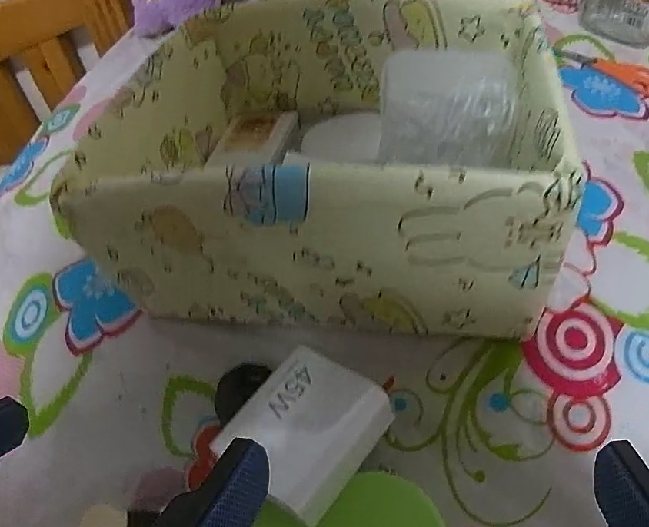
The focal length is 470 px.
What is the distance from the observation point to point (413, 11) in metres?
0.225

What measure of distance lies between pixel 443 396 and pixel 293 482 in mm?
76

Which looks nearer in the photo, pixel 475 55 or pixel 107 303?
pixel 475 55

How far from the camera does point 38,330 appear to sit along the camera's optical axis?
258mm

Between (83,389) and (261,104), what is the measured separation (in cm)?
19.7

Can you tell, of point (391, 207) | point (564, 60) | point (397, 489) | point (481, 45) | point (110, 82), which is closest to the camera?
point (391, 207)

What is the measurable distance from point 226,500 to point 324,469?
68 millimetres

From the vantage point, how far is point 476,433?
6.90 inches

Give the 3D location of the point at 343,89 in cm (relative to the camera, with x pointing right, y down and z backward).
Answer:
(0.7, -10.4, -27.0)

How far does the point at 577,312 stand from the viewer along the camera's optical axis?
0.652 ft

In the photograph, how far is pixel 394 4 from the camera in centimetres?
22.5

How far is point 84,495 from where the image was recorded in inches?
7.52

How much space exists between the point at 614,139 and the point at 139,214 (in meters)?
0.287

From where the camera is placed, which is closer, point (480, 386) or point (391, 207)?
point (391, 207)

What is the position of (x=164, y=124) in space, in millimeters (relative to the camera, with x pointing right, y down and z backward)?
(-86, -73, -233)

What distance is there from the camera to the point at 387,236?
0.148 metres

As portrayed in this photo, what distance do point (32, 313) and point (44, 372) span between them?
51 mm

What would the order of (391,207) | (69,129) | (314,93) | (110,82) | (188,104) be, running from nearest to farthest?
(391,207)
(188,104)
(314,93)
(69,129)
(110,82)

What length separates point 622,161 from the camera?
255 mm

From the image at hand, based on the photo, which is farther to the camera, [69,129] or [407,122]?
[69,129]

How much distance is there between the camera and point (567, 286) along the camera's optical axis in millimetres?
208

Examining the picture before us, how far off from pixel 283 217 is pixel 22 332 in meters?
0.224

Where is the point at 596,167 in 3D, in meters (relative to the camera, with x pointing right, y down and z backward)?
(0.164, -0.064, -0.254)
